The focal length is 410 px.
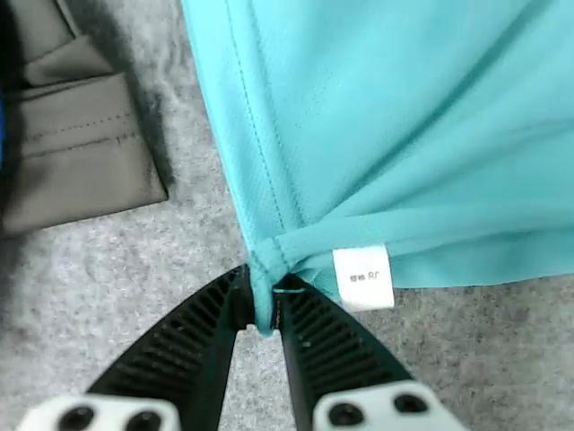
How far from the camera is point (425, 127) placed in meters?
0.127

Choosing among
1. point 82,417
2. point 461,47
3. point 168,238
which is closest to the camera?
point 82,417

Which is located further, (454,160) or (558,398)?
(558,398)

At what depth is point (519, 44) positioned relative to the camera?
0.120 m

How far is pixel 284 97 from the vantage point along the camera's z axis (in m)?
0.126

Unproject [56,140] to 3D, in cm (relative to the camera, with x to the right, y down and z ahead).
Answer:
(-7.2, -2.3, 13.5)

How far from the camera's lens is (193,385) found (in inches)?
3.22

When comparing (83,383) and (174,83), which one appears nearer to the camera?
(174,83)

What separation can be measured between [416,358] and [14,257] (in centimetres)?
16.1

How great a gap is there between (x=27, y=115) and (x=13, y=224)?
4.0 cm

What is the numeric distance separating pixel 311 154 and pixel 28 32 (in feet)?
0.301

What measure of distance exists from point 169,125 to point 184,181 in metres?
0.020

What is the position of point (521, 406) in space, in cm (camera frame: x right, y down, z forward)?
(10.1, 8.1, 16.8)

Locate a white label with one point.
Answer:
(363, 276)

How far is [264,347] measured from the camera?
16.4 centimetres

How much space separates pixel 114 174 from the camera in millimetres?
137

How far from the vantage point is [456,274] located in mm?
143

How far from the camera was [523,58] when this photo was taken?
0.120m
